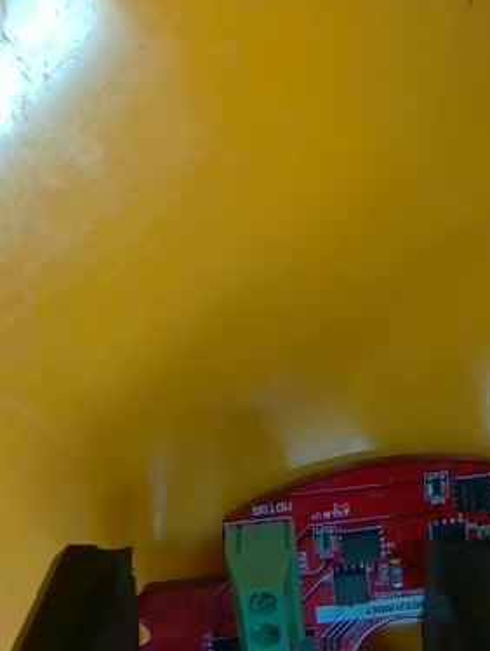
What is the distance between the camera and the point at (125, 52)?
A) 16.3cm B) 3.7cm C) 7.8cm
C) 7.8cm
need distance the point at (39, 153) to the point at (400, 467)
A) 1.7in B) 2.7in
B) 2.7in
